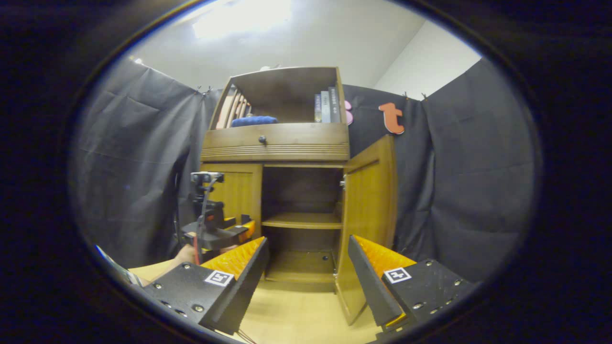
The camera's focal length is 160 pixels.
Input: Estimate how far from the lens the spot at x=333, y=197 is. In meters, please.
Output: It's roughly 0.840 meters from the lens.
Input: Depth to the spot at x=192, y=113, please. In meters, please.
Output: The spot at x=192, y=113 sits about 0.801 meters away.
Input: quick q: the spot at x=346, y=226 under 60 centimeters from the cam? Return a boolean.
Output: True
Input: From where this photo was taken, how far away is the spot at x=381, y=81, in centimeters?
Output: Depth: 179.7 centimeters.
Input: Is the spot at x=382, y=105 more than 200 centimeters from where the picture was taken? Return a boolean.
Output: False
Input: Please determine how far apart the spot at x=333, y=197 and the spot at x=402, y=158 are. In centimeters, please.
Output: About 54.3 centimeters apart.
